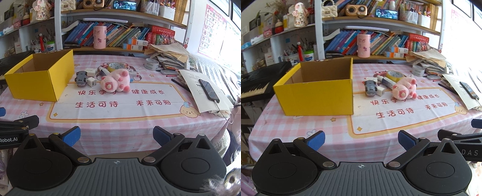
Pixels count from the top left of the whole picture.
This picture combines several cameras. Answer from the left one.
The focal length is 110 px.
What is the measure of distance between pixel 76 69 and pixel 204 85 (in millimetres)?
635

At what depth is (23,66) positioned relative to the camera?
1.206 ft

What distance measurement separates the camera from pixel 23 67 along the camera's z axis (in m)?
0.37

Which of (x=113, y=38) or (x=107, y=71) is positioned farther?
(x=113, y=38)

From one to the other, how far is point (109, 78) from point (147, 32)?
0.61 metres

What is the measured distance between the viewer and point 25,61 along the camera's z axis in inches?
14.70

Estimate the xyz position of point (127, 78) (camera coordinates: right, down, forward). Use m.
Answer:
(0.040, -0.075, 0.386)

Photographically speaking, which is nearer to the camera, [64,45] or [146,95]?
[146,95]

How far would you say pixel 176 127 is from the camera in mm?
310

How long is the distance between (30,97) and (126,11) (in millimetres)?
720

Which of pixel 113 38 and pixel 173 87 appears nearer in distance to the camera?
pixel 173 87

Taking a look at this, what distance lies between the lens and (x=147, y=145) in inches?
13.99

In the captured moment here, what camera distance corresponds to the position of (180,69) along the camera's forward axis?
614mm

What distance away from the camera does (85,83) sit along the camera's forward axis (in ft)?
1.36

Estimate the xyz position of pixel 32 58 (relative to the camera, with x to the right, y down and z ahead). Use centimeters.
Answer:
(-42.0, -21.1, 41.9)

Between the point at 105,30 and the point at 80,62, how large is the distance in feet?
0.90

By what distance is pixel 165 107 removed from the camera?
1.202 feet
